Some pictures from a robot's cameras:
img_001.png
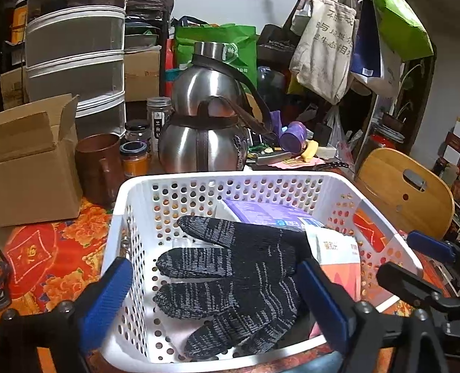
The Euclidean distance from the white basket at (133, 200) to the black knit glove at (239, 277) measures 14.2 cm.
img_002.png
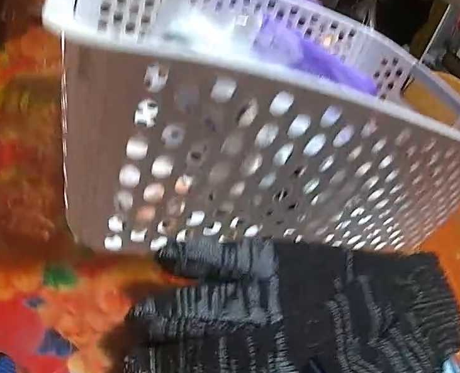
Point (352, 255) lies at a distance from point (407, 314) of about 4.1 cm.
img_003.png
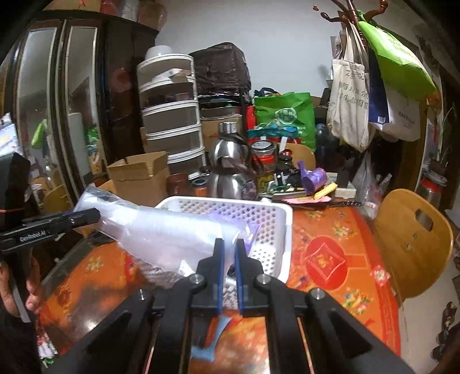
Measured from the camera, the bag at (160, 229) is 15.5 cm away.
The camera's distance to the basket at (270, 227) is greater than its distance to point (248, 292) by 31.2 cm.
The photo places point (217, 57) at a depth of 82.5 cm.
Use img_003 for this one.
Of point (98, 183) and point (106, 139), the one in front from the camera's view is point (106, 139).
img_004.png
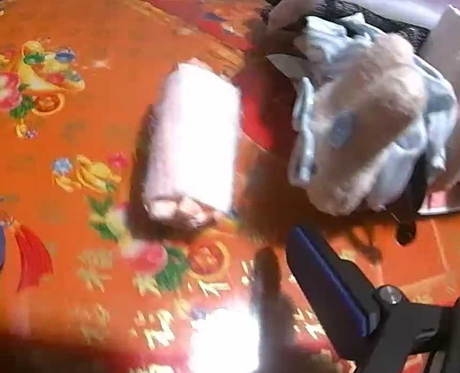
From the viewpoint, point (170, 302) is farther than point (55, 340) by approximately 2.0 cm.
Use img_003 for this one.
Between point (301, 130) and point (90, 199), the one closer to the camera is point (90, 199).
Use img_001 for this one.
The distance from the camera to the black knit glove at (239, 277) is 17.8 cm.
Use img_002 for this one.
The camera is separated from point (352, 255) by 18.4 cm.
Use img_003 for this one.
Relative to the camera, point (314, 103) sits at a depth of 107.2 cm.
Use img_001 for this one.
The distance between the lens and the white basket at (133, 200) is 23.4 cm.
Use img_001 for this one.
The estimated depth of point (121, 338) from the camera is 11.2 cm.
